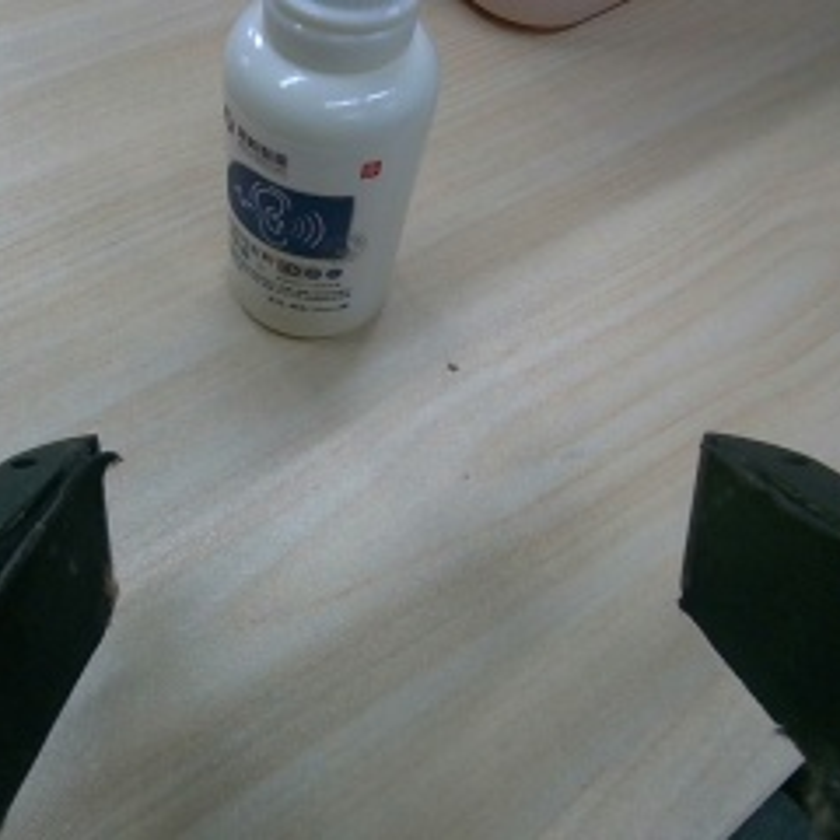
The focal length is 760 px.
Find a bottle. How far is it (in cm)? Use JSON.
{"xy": [330, 61], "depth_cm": 9.9}
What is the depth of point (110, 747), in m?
0.11
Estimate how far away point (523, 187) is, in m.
0.17
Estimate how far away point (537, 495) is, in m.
0.13
